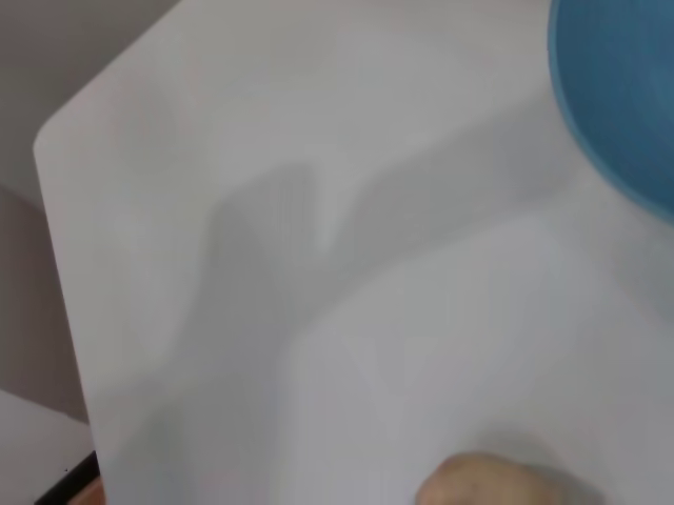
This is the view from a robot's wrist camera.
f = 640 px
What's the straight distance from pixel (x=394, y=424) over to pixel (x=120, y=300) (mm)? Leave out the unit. 218
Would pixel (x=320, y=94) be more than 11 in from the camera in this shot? yep
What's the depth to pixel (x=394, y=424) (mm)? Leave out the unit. 274
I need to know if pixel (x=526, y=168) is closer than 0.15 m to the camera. nope
